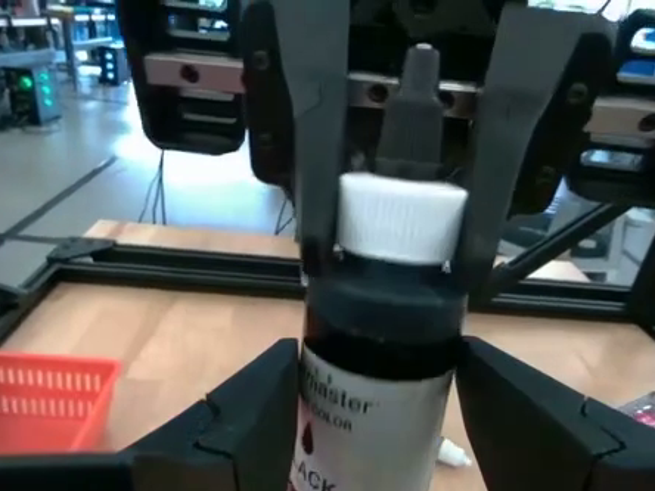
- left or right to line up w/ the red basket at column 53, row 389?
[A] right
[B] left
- [B] left
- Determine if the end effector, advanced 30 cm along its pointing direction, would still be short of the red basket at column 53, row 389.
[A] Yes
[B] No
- [B] No
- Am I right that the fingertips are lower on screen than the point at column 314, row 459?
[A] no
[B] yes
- [A] no
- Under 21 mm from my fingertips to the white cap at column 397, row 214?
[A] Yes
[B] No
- [B] No
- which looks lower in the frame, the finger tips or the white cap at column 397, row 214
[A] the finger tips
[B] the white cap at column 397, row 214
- [A] the finger tips
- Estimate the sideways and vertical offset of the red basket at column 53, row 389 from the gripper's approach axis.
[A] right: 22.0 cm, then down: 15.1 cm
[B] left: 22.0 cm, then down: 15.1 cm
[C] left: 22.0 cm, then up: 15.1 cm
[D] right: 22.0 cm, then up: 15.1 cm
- [B] left: 22.0 cm, then down: 15.1 cm
